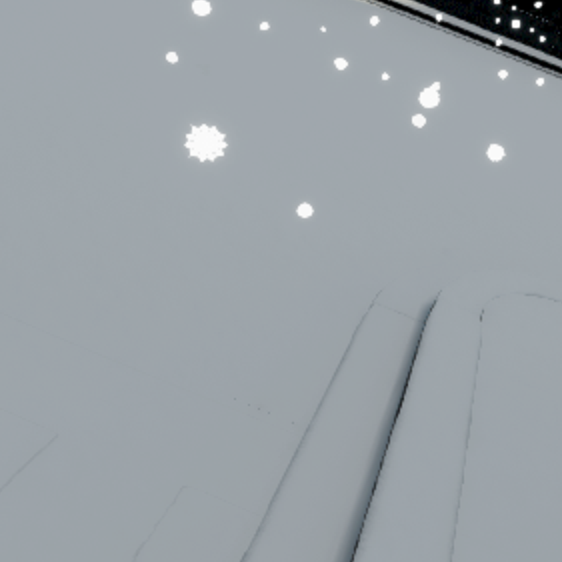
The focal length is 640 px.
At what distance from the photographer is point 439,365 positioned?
3617mm

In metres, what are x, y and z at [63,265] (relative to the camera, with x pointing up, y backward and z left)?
(0.12, -4.14, 1.22)

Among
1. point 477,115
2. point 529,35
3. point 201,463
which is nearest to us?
point 201,463

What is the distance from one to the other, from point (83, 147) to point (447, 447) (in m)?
3.86

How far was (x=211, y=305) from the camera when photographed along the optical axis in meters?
4.13

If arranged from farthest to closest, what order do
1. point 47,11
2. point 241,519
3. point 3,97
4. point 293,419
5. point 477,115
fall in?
point 477,115 → point 47,11 → point 3,97 → point 293,419 → point 241,519

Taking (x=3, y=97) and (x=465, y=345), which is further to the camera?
(x=3, y=97)

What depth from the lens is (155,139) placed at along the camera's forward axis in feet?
19.7

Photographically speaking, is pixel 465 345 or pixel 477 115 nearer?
pixel 465 345

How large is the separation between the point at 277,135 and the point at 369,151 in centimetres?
112

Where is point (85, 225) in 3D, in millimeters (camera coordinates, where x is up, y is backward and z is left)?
(395, -4542, 1222)

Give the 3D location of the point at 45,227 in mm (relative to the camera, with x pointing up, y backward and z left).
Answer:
(370, -4425, 1420)

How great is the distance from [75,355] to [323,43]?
9.50m

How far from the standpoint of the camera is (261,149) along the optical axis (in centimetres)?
645

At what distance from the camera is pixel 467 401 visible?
3418 millimetres

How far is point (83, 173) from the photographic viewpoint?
5145 millimetres

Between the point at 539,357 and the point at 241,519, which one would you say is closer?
the point at 241,519

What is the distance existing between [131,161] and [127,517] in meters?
3.33

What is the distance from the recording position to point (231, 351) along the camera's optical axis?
12.6 feet

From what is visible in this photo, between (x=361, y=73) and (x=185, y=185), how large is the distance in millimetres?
6105

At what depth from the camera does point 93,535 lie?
278cm

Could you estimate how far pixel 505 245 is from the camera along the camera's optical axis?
19.8ft

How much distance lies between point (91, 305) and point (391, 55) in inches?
408
